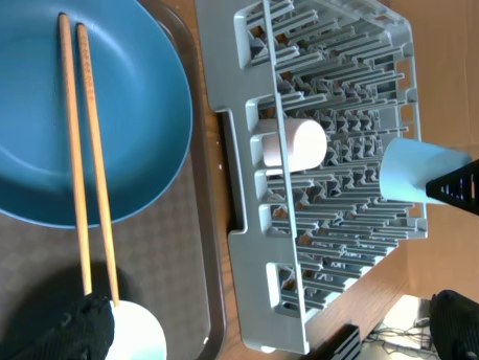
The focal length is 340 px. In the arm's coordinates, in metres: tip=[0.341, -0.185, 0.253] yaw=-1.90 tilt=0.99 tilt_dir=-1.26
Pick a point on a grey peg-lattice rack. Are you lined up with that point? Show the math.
Grey peg-lattice rack: pixel (310, 58)
Where the gripper would land if lowered straight down: (7, 244)
Error right in the picture ≈ 0.309 m
Error up in the picture ≈ 0.237 m
Picture right, in the arm's axes = (cos(yaw), sin(yaw)) = (cos(-1.90), sin(-1.90)) = (-0.323, -0.946)
Picture up, in the arm's axes = (-sin(yaw), cos(yaw)) = (0.946, -0.323)
Move = error right × picture right + error up × picture up = 0.309 × (-0.323, -0.946) + 0.237 × (0.946, -0.323) = (0.124, -0.369) m
New position = tip + move = (0.341, -0.185) + (0.124, -0.369) = (0.465, -0.554) m
Distance to move = √(0.124² + (-0.369)²) = 0.389 m
Lined up (within 0.02 m)? 0.389 ≥ 0.02, so no
